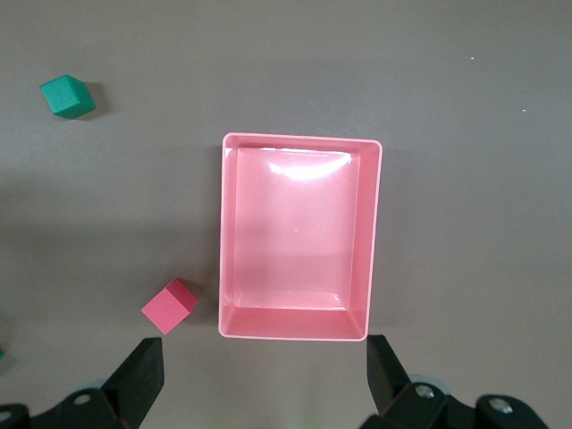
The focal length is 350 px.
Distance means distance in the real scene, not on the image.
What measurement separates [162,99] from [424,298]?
0.600 m

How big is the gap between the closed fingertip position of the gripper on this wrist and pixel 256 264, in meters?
0.478

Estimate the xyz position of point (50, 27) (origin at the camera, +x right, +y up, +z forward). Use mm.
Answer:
(-401, 319, 579)

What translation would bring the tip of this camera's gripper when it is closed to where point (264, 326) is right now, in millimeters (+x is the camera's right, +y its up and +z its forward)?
(-30, -128, 423)

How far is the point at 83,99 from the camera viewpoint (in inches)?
22.30

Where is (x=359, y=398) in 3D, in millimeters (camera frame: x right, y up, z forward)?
(141, -359, 676)

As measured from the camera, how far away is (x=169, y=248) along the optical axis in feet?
2.070

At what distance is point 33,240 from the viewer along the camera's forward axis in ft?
2.045

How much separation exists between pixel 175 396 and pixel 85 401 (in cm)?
65.8

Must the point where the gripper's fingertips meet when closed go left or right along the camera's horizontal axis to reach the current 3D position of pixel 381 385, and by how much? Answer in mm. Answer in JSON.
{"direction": "right", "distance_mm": 45}

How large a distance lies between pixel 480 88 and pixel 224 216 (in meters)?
0.499

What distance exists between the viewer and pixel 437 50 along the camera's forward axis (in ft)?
1.960

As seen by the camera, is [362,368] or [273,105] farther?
[362,368]

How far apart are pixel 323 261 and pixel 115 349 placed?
0.430 meters

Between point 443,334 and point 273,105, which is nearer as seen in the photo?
point 273,105

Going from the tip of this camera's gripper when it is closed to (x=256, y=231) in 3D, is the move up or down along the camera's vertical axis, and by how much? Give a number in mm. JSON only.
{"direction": "up", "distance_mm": 31}

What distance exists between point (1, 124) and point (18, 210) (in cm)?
15.1

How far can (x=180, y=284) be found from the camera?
0.631 metres

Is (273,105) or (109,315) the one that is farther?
(109,315)

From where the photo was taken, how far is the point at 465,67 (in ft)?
1.975

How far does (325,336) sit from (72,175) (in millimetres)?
523

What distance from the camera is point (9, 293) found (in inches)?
24.98

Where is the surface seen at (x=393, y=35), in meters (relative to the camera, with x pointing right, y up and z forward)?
(0.182, 0.312, 0.593)

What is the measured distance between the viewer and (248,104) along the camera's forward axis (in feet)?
1.976

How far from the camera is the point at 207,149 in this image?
0.611 m
